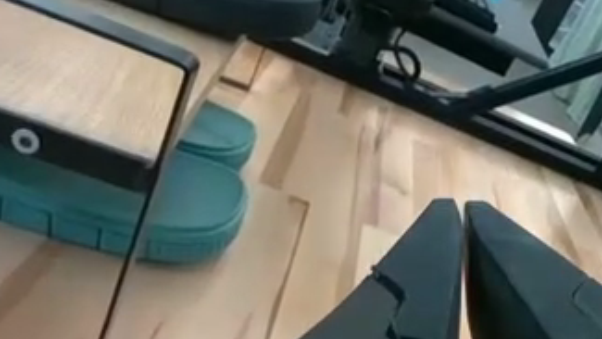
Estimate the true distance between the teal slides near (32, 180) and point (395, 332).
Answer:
Around 31.0 centimeters, point to point.
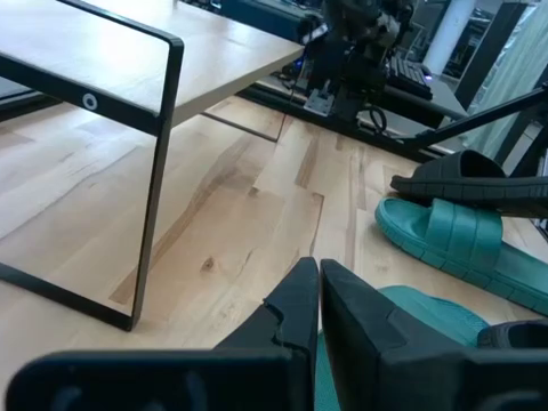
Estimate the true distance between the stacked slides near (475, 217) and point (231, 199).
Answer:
Around 28.7 centimeters, point to point.
